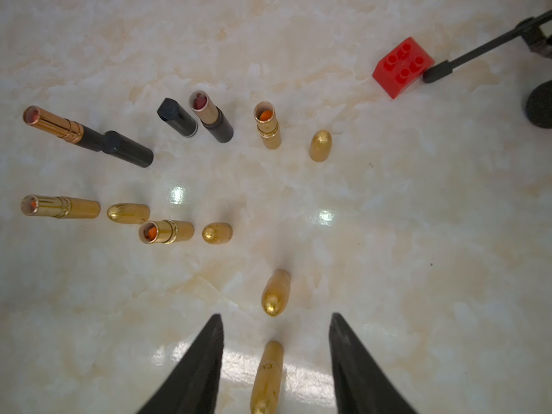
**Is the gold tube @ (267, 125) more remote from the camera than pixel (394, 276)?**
No

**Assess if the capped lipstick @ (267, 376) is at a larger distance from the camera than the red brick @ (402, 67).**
No

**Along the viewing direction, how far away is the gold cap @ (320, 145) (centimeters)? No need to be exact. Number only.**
20

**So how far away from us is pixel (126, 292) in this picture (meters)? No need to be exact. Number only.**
0.24

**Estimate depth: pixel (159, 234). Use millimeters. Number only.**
180

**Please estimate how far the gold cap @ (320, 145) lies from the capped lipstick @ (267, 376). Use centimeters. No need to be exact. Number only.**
17

